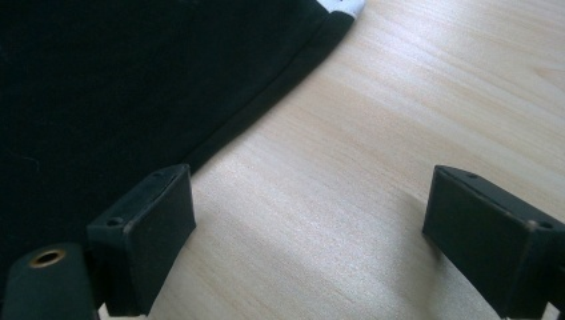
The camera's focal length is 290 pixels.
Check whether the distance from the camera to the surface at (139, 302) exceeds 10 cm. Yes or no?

No.

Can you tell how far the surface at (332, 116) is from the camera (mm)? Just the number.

133

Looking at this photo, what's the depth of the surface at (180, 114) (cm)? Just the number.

12.0

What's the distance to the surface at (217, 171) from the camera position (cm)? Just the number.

12.3

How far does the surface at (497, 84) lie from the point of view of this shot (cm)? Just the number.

14.0

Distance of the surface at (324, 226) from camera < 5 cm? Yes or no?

No.

